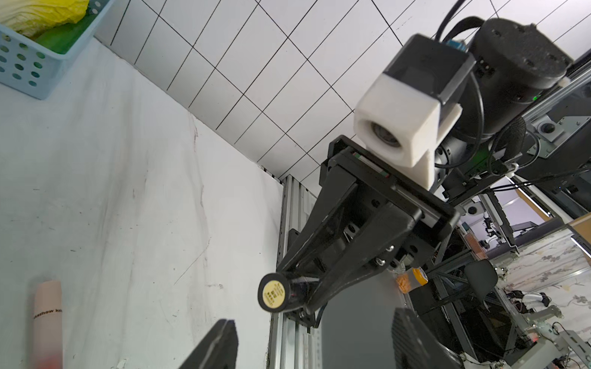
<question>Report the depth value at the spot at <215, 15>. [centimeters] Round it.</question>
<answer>about 55 cm</answer>
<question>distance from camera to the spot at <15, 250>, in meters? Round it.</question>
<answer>about 0.25 m</answer>
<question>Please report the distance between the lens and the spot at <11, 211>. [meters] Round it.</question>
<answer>about 0.27 m</answer>
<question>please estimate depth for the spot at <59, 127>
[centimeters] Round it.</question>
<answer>about 35 cm</answer>
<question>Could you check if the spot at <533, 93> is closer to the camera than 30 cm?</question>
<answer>yes</answer>
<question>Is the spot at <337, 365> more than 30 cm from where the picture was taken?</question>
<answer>yes</answer>
